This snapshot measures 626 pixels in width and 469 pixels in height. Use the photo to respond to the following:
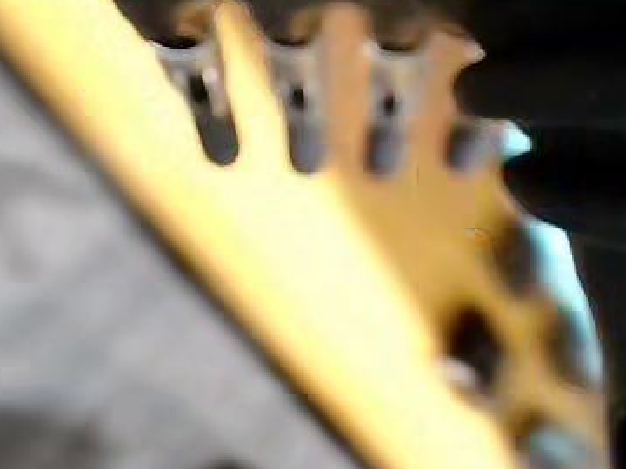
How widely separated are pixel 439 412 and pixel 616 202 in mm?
561

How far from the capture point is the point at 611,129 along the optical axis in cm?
6.4

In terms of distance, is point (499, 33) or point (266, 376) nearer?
point (499, 33)

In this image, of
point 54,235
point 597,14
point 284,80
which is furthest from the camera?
point 54,235

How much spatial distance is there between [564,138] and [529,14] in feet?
0.057

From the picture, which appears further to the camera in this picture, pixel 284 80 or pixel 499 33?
pixel 284 80

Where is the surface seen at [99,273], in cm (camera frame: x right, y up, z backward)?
(-22.4, -4.2, -55.8)

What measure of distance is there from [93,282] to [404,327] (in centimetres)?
33.2

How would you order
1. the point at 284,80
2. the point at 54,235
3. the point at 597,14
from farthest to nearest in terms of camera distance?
the point at 54,235, the point at 284,80, the point at 597,14

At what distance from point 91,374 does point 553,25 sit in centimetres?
56.6

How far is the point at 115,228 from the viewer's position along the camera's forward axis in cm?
57.4

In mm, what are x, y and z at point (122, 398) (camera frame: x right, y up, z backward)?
(-203, -176, -557)

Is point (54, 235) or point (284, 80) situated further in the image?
point (54, 235)

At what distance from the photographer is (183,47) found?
0.416 feet

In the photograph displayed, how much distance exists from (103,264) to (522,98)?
0.553 meters

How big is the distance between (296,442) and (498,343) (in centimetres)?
29.8

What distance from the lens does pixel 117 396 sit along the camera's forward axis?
0.553m

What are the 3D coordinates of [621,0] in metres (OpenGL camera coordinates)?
(0.033, 0.025, -0.058)

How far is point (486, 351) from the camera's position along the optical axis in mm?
632

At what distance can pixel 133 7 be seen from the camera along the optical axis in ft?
0.368

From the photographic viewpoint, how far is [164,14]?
0.114 metres

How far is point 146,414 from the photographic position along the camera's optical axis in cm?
57.2

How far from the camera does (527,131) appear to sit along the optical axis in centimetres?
7.9
